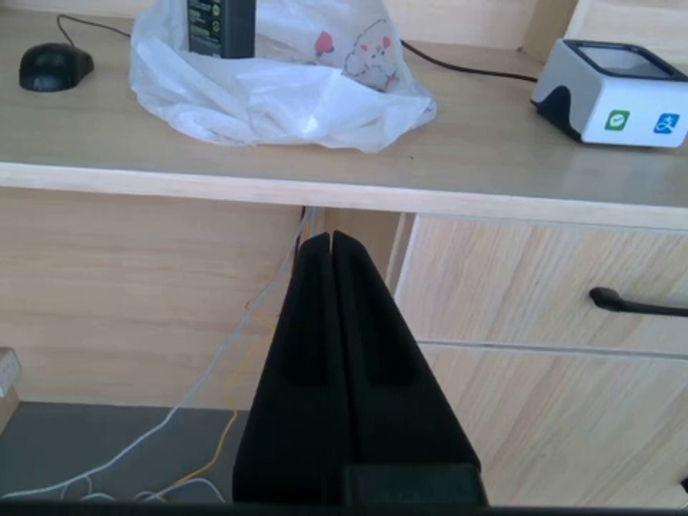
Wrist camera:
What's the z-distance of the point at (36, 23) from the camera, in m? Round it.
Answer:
0.60 metres.
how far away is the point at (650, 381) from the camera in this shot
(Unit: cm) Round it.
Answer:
It's roughly 49 centimetres from the lens.
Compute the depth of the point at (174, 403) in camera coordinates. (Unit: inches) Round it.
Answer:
I'd estimate 48 inches.
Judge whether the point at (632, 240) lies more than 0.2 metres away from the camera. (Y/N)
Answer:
Y
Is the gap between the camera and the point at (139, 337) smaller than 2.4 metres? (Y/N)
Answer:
Y
